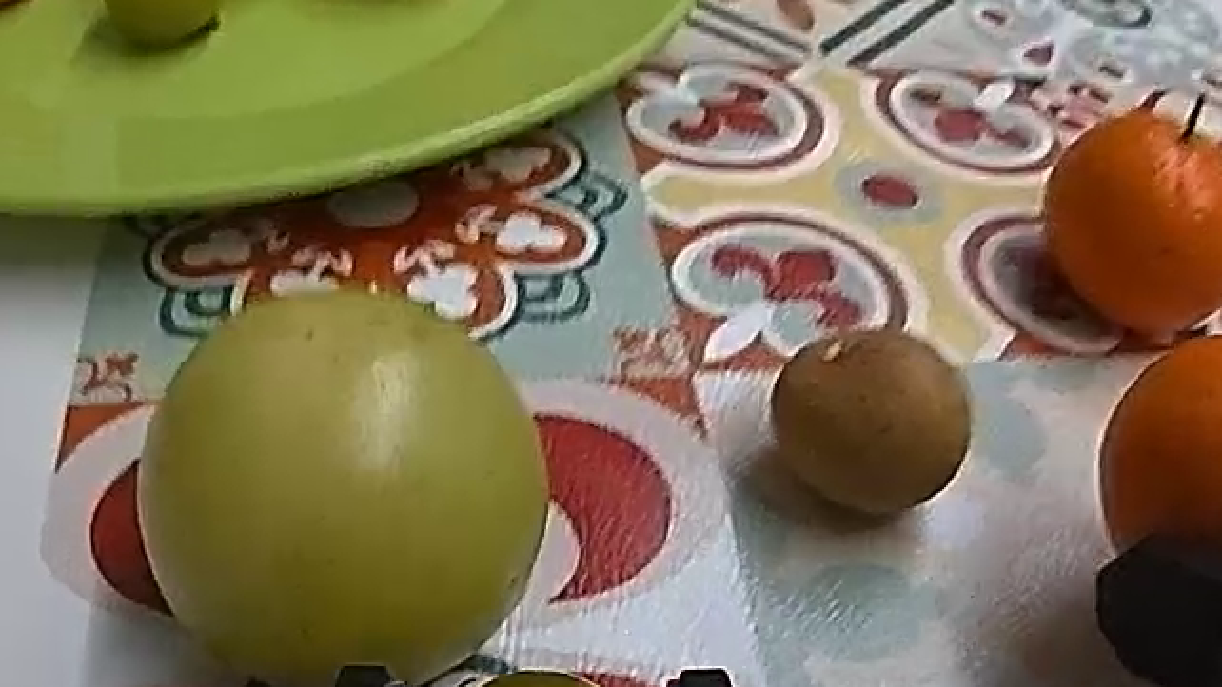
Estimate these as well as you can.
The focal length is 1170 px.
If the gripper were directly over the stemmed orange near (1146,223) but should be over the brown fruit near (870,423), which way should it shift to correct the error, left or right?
left
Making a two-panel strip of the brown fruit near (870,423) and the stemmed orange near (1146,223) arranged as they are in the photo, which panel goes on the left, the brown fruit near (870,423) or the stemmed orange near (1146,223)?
the brown fruit
